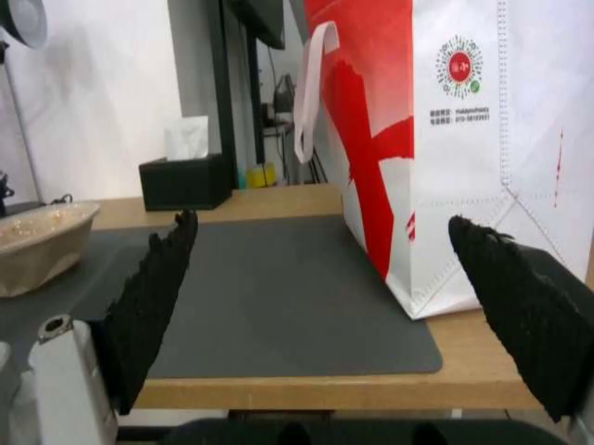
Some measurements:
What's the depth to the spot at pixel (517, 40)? 28.7 cm.
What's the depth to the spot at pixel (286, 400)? 29.2 cm.
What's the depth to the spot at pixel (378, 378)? 28.2 cm.
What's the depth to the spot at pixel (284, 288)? 42.0 cm.
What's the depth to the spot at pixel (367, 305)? 37.2 cm.
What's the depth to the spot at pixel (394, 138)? 30.9 cm.
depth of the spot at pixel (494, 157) 29.9 cm.
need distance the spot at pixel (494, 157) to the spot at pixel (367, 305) 18.2 cm.
